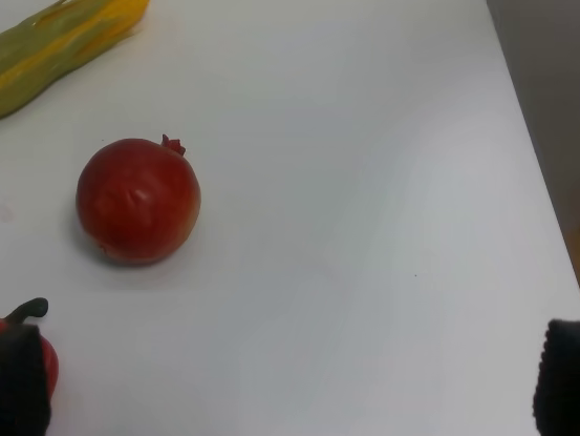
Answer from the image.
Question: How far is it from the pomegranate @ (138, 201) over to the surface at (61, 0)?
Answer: ~24.2 cm

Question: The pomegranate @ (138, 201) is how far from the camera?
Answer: ~33.8 cm

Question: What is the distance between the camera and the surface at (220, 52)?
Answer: ~51.7 cm

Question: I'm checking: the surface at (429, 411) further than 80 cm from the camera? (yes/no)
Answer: no

